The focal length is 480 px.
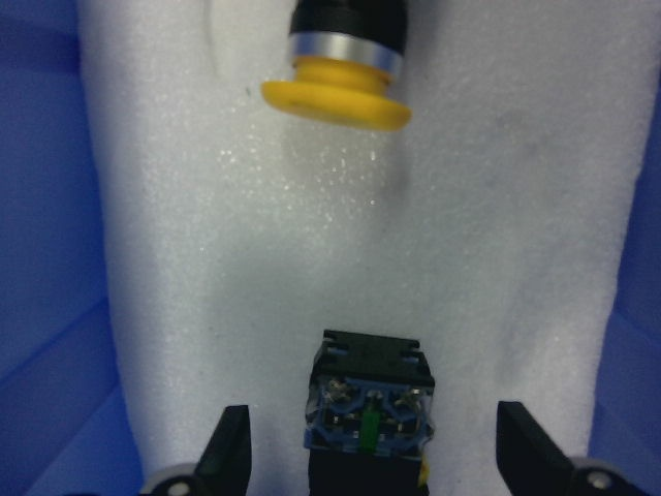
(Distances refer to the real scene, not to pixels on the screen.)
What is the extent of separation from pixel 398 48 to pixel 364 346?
0.342 ft

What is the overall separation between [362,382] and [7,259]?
115 millimetres

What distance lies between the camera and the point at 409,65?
0.164 meters

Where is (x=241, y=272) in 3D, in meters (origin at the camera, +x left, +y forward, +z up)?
(0.037, 0.185, -0.009)

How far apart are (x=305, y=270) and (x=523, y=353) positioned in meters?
0.094

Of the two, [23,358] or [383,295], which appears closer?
[23,358]

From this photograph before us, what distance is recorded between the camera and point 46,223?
0.156 metres

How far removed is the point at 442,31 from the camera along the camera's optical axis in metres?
0.161

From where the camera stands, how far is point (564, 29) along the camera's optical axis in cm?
16.0

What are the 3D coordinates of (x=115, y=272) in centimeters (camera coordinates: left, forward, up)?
(8.7, 18.7, -0.9)

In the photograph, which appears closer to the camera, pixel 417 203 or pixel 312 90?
pixel 312 90

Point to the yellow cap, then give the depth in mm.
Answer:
(337, 92), 132 mm

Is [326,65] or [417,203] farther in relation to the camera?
[417,203]

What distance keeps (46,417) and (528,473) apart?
0.148 meters

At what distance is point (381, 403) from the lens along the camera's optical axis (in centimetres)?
16.4

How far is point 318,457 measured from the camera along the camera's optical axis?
171 millimetres

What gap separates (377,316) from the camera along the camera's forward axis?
18.8 cm

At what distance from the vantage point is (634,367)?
0.572 feet
